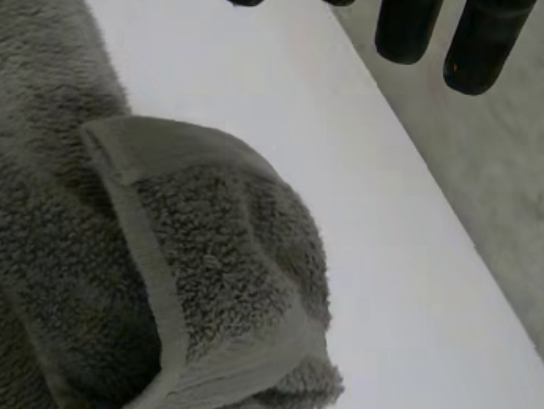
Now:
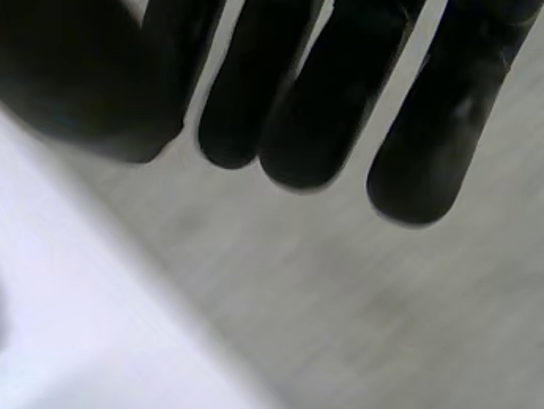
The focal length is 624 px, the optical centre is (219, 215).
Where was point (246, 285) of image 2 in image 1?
out of view
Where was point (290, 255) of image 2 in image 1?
out of view
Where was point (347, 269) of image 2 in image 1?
out of view
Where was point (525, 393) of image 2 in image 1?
out of view
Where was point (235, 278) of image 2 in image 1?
out of view
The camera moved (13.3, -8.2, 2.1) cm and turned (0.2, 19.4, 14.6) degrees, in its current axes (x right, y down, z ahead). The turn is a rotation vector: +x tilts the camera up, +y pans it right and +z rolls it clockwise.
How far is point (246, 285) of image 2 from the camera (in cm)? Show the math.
Same point in image 1: out of view, so can't triangulate
Depth by eye ≈ 60.5 cm
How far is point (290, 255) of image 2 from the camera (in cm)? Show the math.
Same point in image 1: out of view, so can't triangulate
Depth by eye ≈ 58.6 cm
